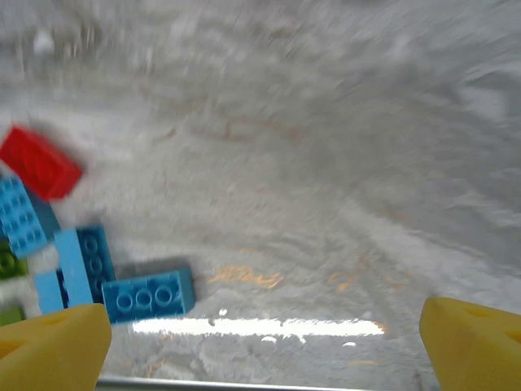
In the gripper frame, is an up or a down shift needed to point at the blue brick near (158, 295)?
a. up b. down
b
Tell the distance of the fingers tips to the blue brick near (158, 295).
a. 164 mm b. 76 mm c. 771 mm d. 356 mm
a
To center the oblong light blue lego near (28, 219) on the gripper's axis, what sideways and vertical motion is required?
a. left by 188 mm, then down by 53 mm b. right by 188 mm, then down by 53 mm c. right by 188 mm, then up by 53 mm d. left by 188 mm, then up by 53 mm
a
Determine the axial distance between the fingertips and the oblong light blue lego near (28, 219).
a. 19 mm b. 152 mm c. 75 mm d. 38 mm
b
